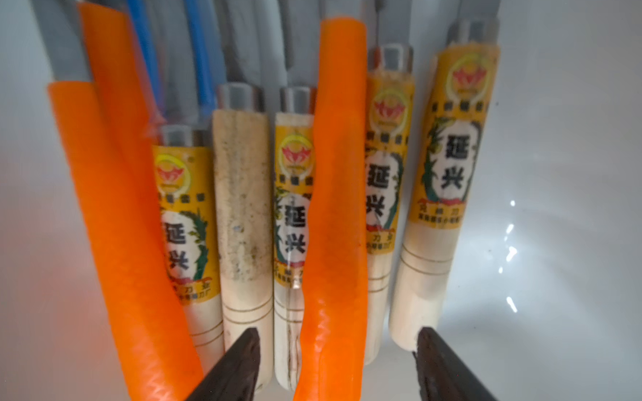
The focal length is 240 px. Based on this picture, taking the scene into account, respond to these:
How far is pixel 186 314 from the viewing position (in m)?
0.108

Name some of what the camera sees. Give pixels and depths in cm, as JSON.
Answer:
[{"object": "small sickles", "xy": [243, 215], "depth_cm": 9.7}]

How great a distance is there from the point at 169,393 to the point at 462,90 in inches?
6.16

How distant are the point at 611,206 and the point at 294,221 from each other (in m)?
0.116

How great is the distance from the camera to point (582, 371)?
0.100 metres

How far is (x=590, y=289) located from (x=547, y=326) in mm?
33

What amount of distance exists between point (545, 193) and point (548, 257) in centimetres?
3.0

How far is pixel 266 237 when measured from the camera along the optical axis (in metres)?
0.105

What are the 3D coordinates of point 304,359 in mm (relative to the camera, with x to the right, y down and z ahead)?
(-7, 63, 102)

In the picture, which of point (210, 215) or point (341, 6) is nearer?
point (341, 6)

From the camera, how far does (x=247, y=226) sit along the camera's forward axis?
0.099 m

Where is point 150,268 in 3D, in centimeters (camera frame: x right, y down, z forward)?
(-6.5, 2.4, 9.5)

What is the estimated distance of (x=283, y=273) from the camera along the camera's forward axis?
0.105 m

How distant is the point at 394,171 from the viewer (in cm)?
9.3

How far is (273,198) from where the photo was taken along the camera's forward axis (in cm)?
10.5

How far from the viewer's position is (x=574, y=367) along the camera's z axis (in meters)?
0.104
